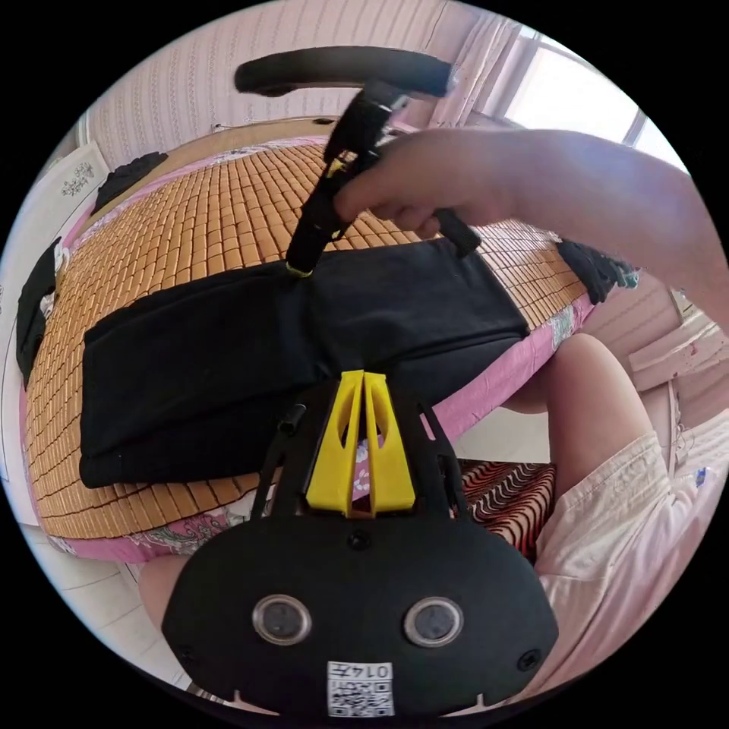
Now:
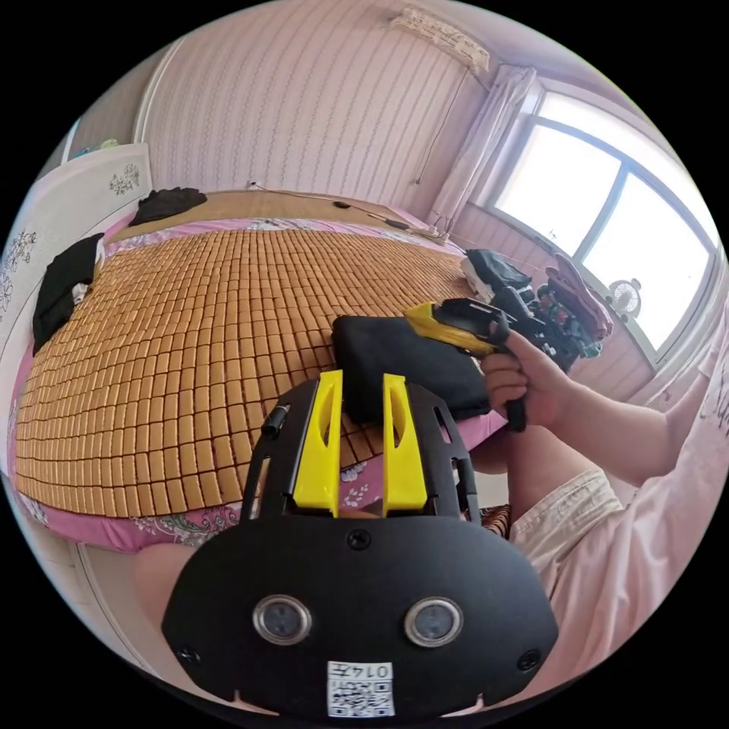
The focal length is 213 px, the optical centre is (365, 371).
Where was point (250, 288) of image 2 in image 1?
[208, 222]
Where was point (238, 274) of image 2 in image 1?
[194, 211]
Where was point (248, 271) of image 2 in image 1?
[207, 204]
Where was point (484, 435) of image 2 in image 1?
[527, 373]
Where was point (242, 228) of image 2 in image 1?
[204, 166]
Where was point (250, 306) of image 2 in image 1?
[207, 240]
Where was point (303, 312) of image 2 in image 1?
[275, 231]
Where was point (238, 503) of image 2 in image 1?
[216, 506]
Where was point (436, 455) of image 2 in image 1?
on the gripper
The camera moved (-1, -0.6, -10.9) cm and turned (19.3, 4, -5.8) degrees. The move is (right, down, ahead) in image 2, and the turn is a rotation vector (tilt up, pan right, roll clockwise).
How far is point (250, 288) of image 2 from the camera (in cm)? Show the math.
Same point in image 1: (208, 222)
Lens distortion: too large to triangulate
Estimated depth ≈ 42.5 cm
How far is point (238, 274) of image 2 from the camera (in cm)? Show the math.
Same point in image 1: (194, 211)
Lens distortion: too large to triangulate
Estimated depth ≈ 44.2 cm
